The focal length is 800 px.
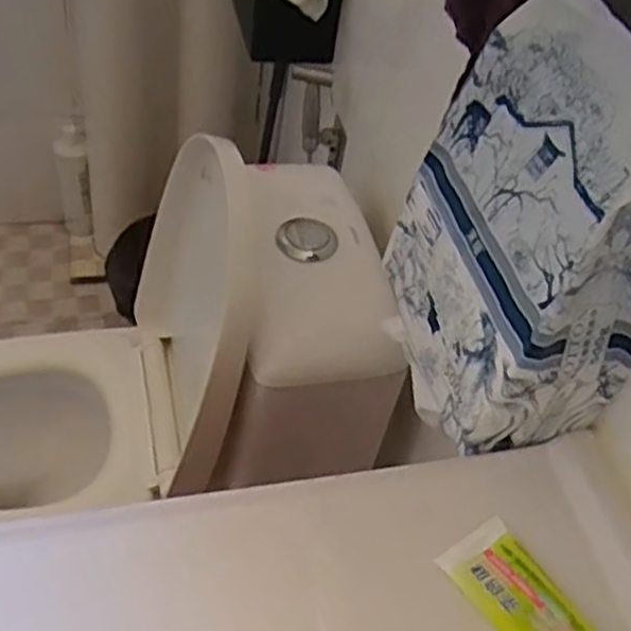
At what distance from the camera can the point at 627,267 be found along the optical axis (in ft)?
1.639

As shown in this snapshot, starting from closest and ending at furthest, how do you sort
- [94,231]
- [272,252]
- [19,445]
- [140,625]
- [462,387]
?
[140,625] < [462,387] < [272,252] < [19,445] < [94,231]

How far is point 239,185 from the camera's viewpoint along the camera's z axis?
0.853m

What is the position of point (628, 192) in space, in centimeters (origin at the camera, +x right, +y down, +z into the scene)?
(17.9, -7.0, 44.9)

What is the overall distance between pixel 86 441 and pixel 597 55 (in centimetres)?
85.9

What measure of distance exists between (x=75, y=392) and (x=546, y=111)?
811 millimetres

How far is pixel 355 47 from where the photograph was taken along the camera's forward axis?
3.541 ft

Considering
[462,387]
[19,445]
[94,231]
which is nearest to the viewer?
[462,387]

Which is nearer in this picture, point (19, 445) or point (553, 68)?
point (553, 68)

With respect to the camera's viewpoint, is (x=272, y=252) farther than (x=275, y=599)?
Yes

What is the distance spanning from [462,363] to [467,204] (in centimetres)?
11.5

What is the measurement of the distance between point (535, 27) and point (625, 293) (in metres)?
0.186

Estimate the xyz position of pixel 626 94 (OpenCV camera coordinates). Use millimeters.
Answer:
(183, -130, 462)

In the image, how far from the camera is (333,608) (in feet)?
1.695

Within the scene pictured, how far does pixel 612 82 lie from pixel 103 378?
0.835 meters

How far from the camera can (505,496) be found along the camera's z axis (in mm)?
563

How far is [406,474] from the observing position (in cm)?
55.8

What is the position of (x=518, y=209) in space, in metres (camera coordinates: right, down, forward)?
(0.136, -0.071, 0.529)

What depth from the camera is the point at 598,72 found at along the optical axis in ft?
1.587

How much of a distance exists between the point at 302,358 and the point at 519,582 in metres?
0.361

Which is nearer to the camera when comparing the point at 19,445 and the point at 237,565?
the point at 237,565

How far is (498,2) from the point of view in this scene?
59.9cm

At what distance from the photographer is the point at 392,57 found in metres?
1.030
